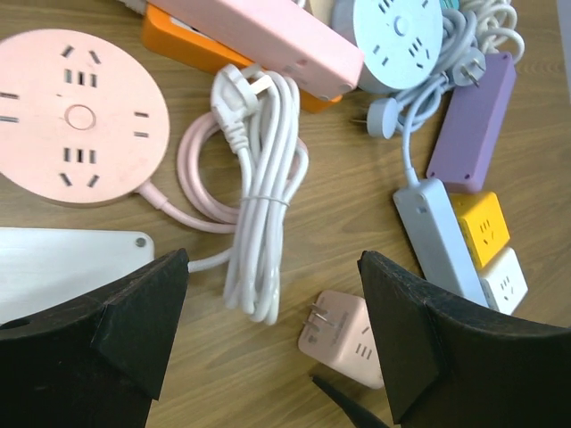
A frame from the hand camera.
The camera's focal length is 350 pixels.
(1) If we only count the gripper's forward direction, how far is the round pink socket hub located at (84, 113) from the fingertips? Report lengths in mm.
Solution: 91 mm.
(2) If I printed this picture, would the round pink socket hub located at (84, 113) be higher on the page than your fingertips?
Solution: Yes.
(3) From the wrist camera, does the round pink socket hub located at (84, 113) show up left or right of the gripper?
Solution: Left.
